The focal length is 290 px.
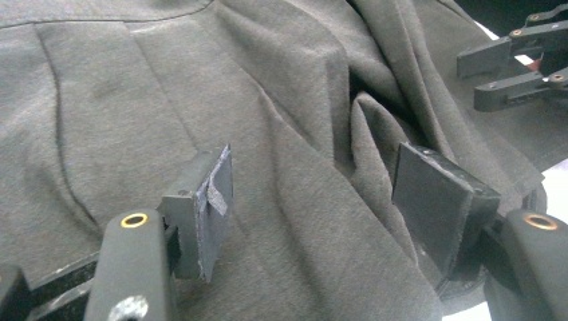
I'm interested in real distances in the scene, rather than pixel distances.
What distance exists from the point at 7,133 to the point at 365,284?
0.620 feet

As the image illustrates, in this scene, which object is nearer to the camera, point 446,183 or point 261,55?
point 446,183

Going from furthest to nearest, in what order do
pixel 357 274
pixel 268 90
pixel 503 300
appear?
pixel 268 90
pixel 357 274
pixel 503 300

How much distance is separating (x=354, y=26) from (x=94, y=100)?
0.581 ft

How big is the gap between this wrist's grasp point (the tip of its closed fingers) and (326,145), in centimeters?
4.2

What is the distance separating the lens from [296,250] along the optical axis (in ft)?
0.45

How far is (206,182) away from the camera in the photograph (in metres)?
0.08

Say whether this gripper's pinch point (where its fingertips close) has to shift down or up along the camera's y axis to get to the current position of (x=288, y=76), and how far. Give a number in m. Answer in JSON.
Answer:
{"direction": "up", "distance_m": 0.051}

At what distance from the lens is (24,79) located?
16.1 centimetres

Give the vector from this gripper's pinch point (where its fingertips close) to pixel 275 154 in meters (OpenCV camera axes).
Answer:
(-0.015, -0.005, 0.046)

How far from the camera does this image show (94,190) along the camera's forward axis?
13.2 cm

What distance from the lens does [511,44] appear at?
0.25 m

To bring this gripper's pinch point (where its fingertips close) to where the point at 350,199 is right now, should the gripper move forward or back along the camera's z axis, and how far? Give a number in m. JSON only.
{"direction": "forward", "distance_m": 0.029}

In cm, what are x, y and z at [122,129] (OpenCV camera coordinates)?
(-8.9, -1.7, 15.9)

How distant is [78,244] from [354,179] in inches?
5.30

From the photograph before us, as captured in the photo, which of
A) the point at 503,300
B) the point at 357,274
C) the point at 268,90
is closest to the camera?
the point at 503,300

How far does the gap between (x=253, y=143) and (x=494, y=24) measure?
0.39m

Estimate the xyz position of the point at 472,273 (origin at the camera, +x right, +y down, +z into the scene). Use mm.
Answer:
(48, 29, 74)

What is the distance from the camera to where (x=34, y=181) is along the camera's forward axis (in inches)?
5.26

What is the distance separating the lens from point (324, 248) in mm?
134

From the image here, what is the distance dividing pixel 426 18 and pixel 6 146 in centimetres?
37.6

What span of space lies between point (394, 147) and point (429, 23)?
22.2 centimetres

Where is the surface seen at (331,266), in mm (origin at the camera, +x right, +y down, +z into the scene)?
(21, 48, 131)

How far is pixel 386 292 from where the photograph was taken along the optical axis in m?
0.13

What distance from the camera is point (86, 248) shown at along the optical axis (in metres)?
0.13

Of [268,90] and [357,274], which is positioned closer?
[357,274]
